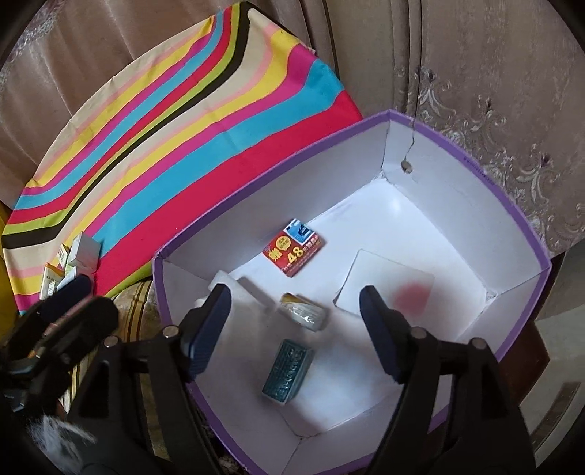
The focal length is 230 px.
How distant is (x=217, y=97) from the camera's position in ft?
1.13

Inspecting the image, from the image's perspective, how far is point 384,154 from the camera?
275 mm

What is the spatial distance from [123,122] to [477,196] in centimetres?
75.6

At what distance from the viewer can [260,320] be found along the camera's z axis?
0.817 ft

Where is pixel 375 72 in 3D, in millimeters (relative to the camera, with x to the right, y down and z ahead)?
(311, -616, 686)

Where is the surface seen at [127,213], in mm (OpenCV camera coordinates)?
(-236, -23, 251)

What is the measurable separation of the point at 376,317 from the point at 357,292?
14.0cm

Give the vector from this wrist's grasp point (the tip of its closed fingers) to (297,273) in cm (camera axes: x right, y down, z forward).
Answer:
(0.1, 1.7, 14.5)

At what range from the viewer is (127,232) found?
233 mm

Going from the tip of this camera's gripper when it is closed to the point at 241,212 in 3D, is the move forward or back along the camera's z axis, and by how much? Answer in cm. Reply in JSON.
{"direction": "forward", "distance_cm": 9.4}

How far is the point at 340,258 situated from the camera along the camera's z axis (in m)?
0.27

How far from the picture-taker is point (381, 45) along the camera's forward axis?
0.59 m

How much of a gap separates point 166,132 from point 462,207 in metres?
0.47

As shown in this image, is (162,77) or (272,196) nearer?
(272,196)

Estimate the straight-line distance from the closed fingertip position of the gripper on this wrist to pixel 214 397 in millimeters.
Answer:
127

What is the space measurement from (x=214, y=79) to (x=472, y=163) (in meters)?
0.48

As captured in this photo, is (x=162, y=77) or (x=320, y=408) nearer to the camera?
(x=320, y=408)

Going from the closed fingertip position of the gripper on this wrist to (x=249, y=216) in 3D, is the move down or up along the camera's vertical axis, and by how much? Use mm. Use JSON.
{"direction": "up", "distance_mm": 51}

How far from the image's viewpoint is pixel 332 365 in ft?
0.70

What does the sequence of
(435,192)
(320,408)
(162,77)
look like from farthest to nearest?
(162,77) → (435,192) → (320,408)

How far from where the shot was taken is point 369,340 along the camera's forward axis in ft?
0.72

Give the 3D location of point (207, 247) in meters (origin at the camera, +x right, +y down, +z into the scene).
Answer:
(-0.095, 0.019, 0.229)

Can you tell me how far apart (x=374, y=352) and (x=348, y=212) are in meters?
0.18

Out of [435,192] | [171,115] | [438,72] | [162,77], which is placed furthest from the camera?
[438,72]

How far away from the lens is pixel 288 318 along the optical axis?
248mm

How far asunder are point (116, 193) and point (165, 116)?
209 mm
